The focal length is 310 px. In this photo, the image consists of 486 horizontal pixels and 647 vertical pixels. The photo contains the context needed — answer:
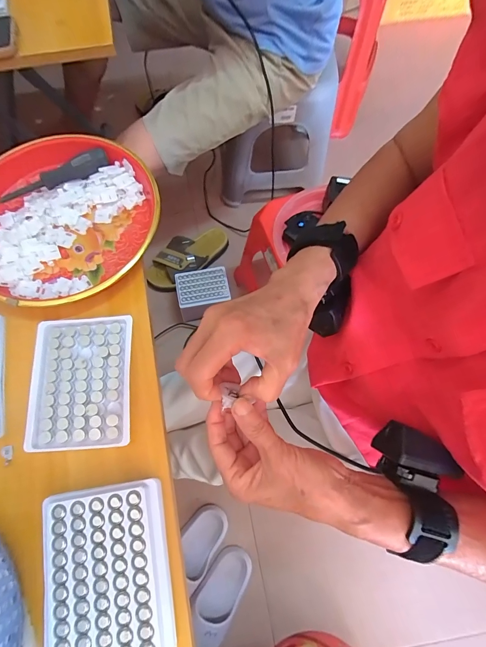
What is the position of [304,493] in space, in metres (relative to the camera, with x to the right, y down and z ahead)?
(0.043, 0.122, 0.206)

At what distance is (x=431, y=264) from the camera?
0.763 ft

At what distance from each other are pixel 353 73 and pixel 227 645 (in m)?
1.514

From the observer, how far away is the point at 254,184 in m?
0.955

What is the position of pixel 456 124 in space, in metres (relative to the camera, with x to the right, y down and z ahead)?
(0.134, -0.123, 0.228)

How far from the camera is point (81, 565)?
0.207 meters

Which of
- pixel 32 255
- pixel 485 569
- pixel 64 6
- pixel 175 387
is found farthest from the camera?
pixel 64 6

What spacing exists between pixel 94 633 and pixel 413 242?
1.207 feet

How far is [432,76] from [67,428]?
89.02 inches

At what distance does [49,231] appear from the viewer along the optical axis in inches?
13.82

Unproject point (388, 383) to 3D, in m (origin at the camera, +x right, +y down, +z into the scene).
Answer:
(0.137, 0.061, 0.302)

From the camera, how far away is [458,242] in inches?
8.49

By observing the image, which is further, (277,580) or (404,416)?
(277,580)

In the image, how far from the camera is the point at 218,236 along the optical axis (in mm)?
938

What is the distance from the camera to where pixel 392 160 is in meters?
0.309

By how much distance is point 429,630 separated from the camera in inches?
24.13

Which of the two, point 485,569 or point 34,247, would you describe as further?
point 34,247

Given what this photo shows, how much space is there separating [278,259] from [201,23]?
56.2cm

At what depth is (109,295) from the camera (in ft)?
1.077

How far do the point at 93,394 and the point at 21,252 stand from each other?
0.184 metres

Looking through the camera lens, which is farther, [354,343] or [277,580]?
[277,580]

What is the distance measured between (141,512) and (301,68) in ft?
2.740

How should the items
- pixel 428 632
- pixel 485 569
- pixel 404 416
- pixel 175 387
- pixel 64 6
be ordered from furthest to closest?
pixel 428 632
pixel 64 6
pixel 175 387
pixel 404 416
pixel 485 569
